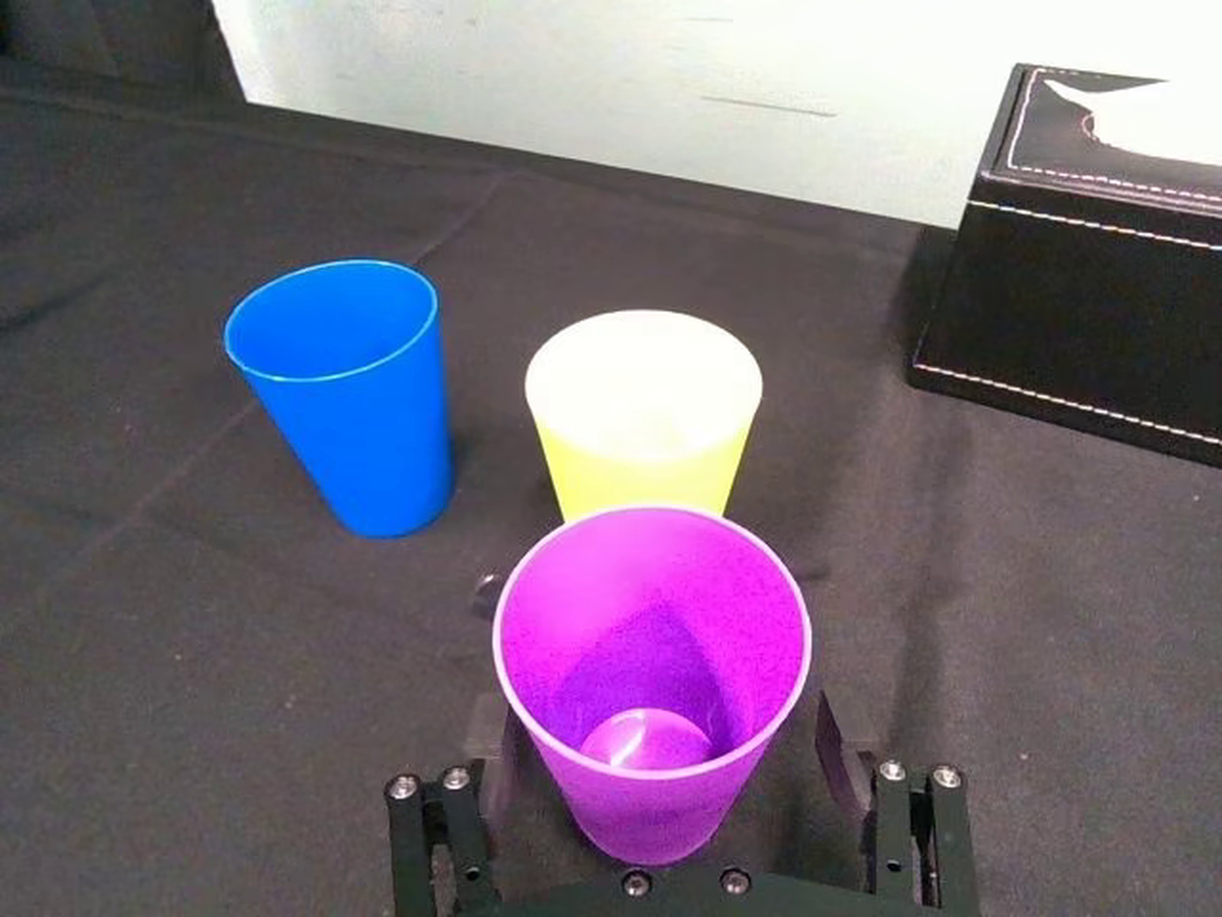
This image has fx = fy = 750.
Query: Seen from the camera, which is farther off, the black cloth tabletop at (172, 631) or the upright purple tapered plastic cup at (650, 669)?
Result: Of the two, the black cloth tabletop at (172, 631) and the upright purple tapered plastic cup at (650, 669), the farther is the black cloth tabletop.
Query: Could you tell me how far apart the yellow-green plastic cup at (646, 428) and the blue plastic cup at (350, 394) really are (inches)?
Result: Measured point to point, the yellow-green plastic cup at (646, 428) and the blue plastic cup at (350, 394) are 3.6 inches apart.
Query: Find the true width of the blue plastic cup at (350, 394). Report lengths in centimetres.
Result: The real-world width of the blue plastic cup at (350, 394) is close to 5.9 centimetres.
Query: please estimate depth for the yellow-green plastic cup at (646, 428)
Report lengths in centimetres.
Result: The yellow-green plastic cup at (646, 428) appears at a camera distance of 24.6 centimetres.
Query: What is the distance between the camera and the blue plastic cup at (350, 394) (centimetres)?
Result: From the viewpoint of this photo, the blue plastic cup at (350, 394) is 21.7 centimetres away.
